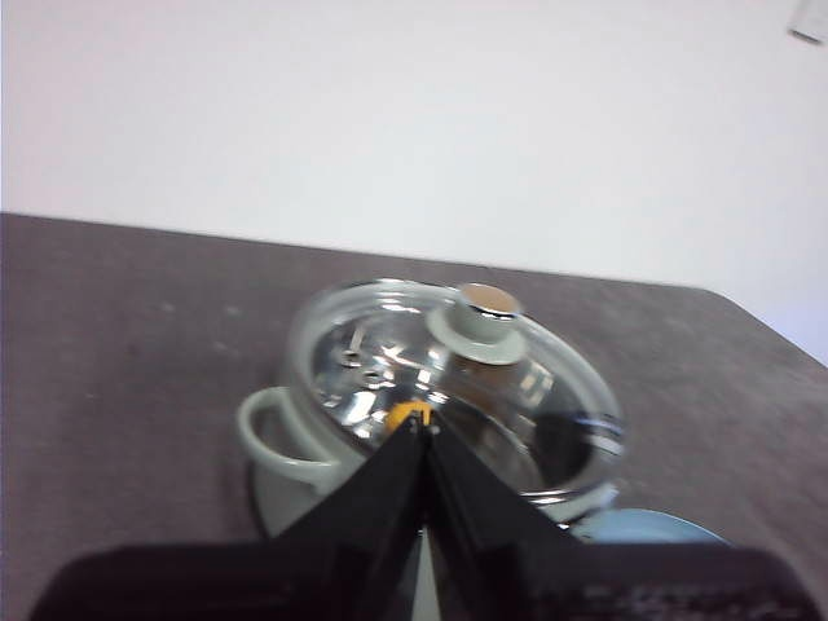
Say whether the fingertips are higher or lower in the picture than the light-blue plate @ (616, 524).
higher

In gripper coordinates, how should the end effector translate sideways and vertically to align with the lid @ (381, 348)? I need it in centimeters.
3 cm left and 11 cm down

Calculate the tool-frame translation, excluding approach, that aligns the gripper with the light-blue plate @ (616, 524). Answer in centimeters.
16 cm right and 27 cm down

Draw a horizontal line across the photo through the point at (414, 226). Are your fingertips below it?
yes

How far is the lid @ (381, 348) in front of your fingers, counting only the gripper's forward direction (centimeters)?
30 cm

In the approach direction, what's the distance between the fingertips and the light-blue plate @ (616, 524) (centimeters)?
29 cm

